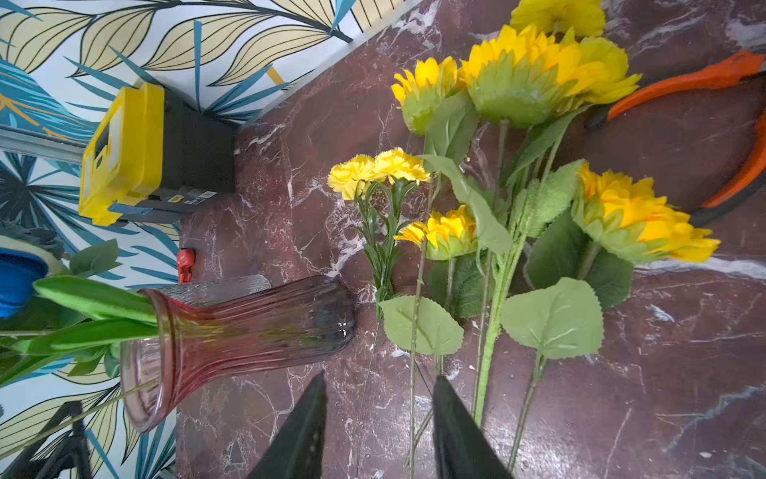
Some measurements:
| claw tip to the tall yellow sunflower at <421, 92> distance | 24.3 centimeters |
| fingertip-nearest of the broad leaf at <496, 238>, the green stem at <541, 360> | the broad leaf |
